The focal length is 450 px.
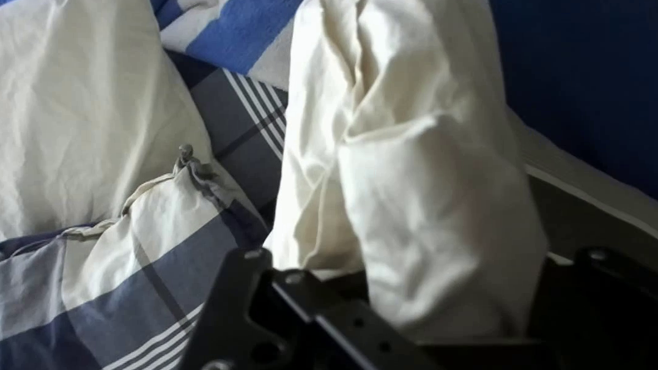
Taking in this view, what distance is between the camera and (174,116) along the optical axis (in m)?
0.468

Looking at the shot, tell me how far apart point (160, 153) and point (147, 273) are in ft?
0.423

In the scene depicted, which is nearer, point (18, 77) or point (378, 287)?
point (378, 287)

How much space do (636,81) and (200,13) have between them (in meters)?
0.510

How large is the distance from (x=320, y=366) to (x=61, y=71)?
0.423 metres

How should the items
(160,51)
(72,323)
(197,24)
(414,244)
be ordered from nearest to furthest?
(414,244), (72,323), (160,51), (197,24)

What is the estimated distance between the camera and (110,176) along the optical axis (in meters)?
0.461

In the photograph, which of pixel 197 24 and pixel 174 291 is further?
pixel 197 24

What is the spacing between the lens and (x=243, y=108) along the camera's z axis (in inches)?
19.74

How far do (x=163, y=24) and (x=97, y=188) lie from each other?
19.6cm

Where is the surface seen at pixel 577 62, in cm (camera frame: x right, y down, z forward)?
(29.2, -14.4, 51.5)

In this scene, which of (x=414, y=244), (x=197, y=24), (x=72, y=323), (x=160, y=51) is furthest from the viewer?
(x=197, y=24)

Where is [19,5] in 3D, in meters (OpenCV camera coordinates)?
(-0.274, -0.159, 0.412)

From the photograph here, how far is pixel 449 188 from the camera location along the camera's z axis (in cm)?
11.4

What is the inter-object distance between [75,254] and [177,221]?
9.9 centimetres

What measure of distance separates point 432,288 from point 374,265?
0.017m

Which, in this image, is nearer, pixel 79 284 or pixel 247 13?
pixel 79 284

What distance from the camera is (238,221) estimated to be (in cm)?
41.9

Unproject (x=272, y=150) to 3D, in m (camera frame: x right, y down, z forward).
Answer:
(-0.062, -0.038, 0.500)

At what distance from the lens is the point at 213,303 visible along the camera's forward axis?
0.107m

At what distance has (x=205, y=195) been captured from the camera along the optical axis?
416 millimetres

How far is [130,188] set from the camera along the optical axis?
0.462 metres

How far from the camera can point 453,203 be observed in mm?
113
